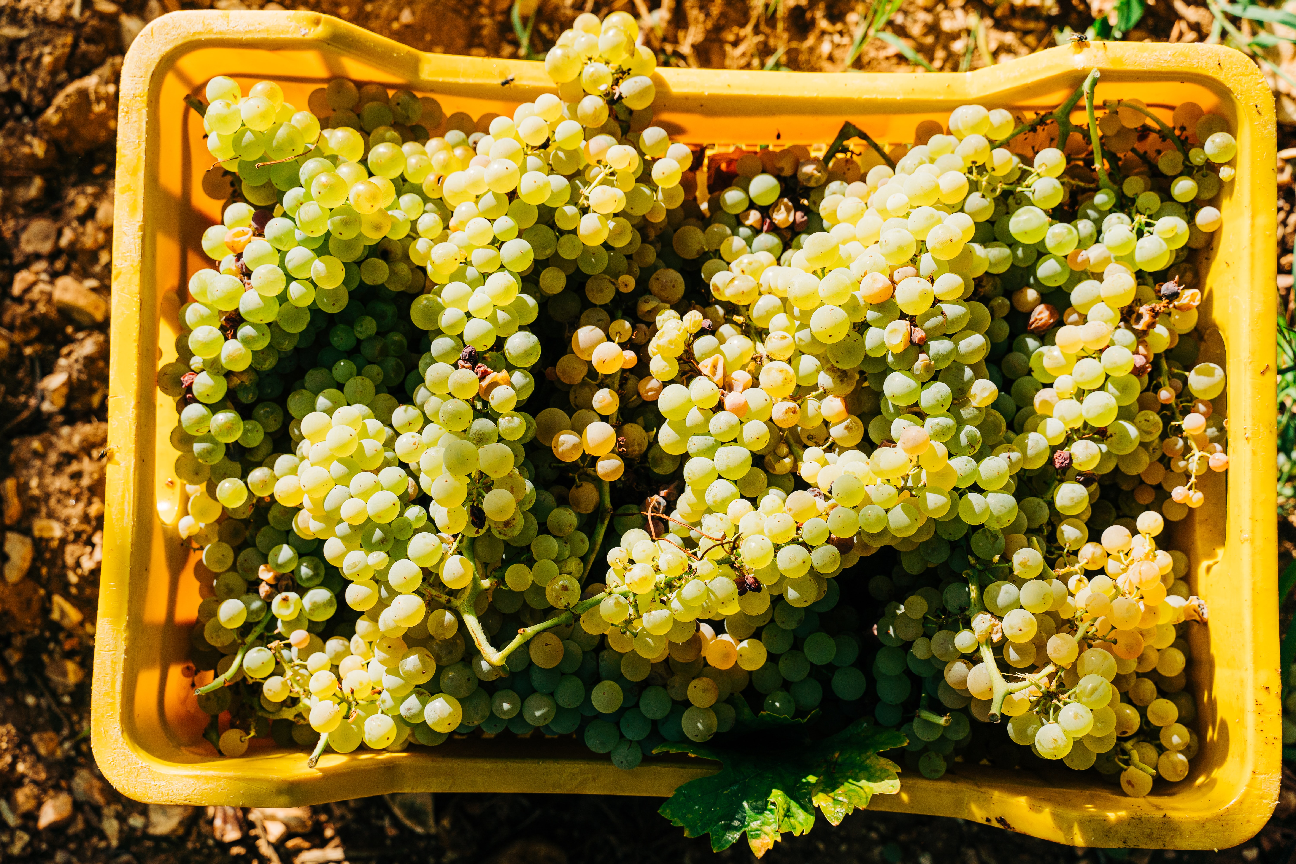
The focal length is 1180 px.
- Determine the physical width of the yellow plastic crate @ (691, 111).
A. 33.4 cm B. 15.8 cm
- A.
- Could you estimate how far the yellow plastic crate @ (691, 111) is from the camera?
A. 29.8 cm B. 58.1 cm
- B.
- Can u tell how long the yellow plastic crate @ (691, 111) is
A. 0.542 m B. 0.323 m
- A.
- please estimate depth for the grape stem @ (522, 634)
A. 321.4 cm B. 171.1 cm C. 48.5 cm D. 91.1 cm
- C.
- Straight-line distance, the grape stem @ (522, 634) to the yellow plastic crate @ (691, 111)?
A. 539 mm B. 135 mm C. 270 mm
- C.
